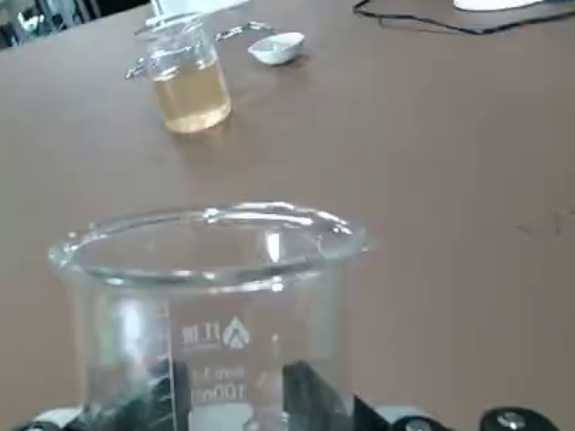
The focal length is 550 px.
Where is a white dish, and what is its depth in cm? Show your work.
Pixel: (278, 47)
Edge pixels: (252, 54), (302, 44)
Apparent size = sqrt((302 - 252)^2 + (54 - 44)^2) = 51 px
Physical size: about 6.0 cm
Distance from the camera = focal length * physical size / apparent size = 550 * 6.0 / 51 = 64.7 cm
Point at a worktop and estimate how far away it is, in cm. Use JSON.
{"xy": [499, 186], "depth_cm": 32.2}
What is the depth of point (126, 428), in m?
0.10
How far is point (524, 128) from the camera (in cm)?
37.6
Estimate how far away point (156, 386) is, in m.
0.10
